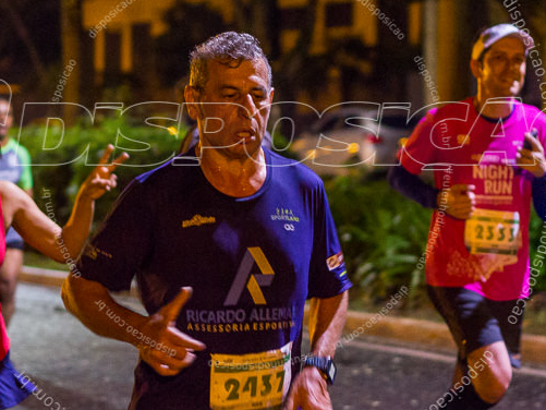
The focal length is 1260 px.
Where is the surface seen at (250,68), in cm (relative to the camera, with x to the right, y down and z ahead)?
(-6, -34, 312)

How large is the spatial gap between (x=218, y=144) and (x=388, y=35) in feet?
89.8

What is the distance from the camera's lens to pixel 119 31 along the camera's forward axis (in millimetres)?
39967

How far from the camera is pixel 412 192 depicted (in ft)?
17.5

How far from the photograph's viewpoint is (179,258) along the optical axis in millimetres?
3101

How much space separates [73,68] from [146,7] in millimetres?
22196

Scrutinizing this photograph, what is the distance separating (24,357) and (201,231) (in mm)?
5572

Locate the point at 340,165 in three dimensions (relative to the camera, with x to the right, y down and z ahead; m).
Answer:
(0.79, -0.47, 14.71)

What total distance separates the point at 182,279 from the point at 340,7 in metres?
32.3

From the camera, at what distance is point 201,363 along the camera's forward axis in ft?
10.1

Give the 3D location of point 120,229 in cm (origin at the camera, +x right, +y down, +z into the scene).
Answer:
(-38, 6, 312)

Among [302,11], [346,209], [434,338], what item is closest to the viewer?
[434,338]

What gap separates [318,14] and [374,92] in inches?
257

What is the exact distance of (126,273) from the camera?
313 centimetres

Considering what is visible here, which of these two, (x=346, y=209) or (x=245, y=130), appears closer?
(x=245, y=130)

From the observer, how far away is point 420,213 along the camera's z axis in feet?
34.3

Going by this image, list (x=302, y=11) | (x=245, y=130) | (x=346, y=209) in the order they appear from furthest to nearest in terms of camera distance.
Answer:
(x=302, y=11) > (x=346, y=209) > (x=245, y=130)

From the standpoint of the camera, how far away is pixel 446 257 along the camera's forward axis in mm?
5123

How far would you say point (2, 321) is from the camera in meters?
4.41

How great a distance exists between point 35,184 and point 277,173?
39.3ft

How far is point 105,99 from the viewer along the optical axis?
73.8 feet

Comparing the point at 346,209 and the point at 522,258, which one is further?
the point at 346,209

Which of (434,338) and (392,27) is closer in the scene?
(434,338)
